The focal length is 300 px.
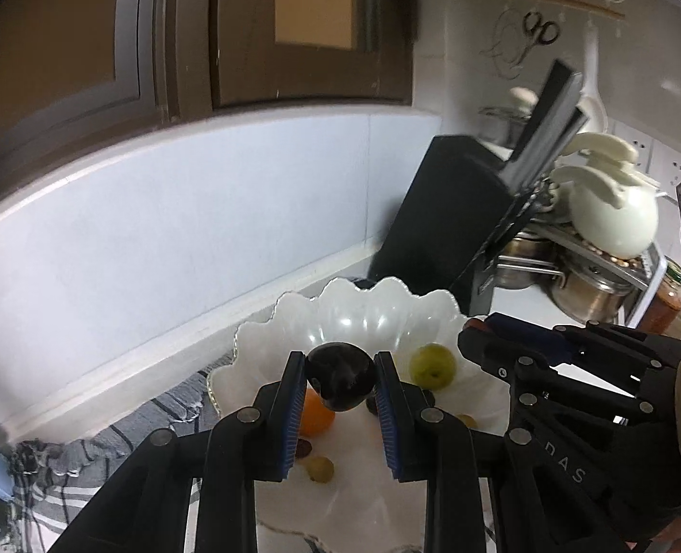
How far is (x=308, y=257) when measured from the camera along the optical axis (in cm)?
37.8

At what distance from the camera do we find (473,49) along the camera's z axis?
38.5 centimetres

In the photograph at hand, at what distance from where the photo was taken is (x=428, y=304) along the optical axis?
1.057 ft

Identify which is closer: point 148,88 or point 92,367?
point 92,367

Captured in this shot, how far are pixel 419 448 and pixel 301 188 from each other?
30.0 centimetres

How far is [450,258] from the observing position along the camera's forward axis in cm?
31.0

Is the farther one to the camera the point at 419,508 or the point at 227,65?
the point at 227,65

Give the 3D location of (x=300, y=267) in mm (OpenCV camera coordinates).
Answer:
(-51, -11, 378)

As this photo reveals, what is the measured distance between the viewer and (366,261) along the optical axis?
435mm

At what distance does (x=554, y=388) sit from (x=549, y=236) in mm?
351

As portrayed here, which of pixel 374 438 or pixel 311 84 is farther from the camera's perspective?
pixel 311 84

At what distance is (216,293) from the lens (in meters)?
0.305

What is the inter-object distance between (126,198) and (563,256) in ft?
1.839

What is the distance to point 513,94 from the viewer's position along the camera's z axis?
1.114ft

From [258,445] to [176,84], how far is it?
1.087 ft

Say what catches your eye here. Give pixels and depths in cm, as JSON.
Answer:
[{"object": "dark plum", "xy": [341, 381], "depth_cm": 10.6}]

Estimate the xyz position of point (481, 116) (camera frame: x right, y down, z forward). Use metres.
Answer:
(0.224, -0.257, 0.385)

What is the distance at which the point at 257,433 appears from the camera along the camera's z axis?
7.1 cm
